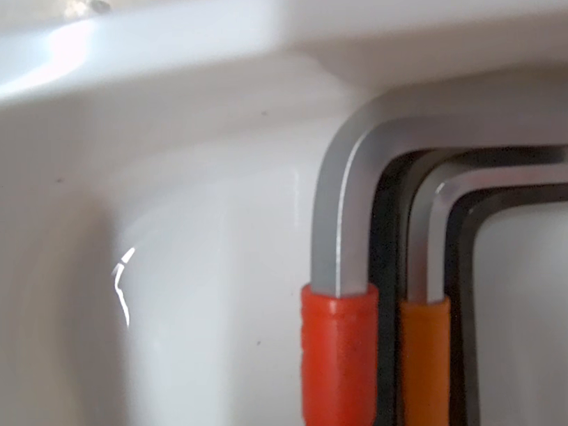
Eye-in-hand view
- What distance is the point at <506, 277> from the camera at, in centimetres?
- ~11.4 centimetres.
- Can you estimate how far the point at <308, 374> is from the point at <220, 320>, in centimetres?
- ~3.8 centimetres.
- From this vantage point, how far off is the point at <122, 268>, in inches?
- ~4.4 inches.
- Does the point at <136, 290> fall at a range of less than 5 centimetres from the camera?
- No.
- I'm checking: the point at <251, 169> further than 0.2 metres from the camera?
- No.
